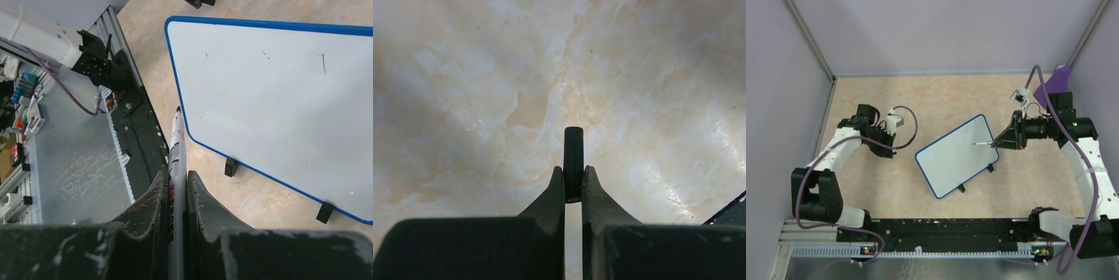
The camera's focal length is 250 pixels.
Question: What's the spatial distance between the spot at pixel (727, 192) and the short black cylinder located at (573, 151)?
Answer: Roughly 237 millimetres in a straight line.

Question: How much farther off is the spot at pixel (500, 72) than the short black cylinder located at (573, 151)?
Answer: My estimate is 56 millimetres.

Question: Measure how far the spot at pixel (727, 167) and the spot at pixel (375, 189) are from each other.
Answer: Roughly 338 millimetres in a straight line.

